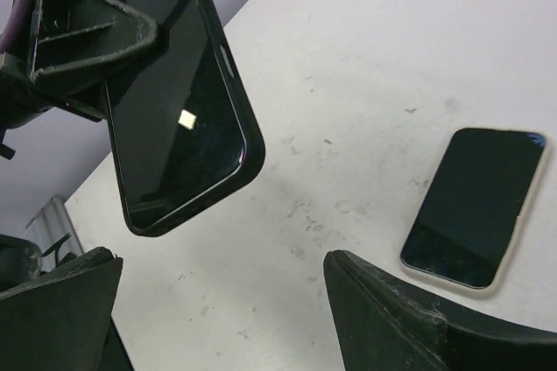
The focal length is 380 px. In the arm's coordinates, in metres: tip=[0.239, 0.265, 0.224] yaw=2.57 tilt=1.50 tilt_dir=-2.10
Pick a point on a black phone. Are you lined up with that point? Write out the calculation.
Black phone: at (186, 136)
Where the gripper would land if lowered vertically: (373, 367)
Offset right in the image ≈ -0.001 m
Offset up in the image ≈ 0.046 m
Image right, in the arm's axes = (cos(yaw), sin(yaw)) = (cos(2.57), sin(2.57)) = (-0.841, 0.541)
Image up, in the arm's axes = (-sin(yaw), cos(yaw)) = (-0.541, -0.841)
Move = offset right * image right + offset up * image up = -0.001 * (-0.841, 0.541) + 0.046 * (-0.541, -0.841) = (-0.024, -0.039) m
Goal = tip + move = (0.239, 0.265) + (-0.024, -0.039) = (0.215, 0.226) m
Distance to move = sqrt((-0.024)^2 + (-0.039)^2) = 0.046 m
Lined up (within 0.02 m)? 0.046 >= 0.02, so no
